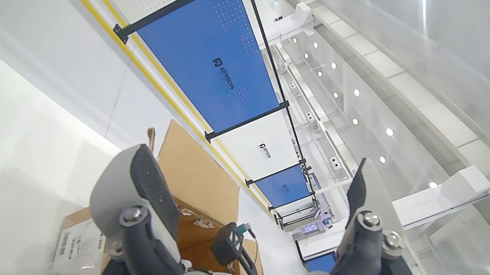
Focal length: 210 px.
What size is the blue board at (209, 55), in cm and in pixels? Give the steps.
Real size ~ 135.8 cm
Edge pixels: (185, 6), (242, 122)
Size in pixels = sqrt((242 - 185)**2 + (122 - 6)**2) = 129 px
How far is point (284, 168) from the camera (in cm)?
368.0
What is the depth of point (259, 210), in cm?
405.7
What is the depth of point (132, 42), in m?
1.89
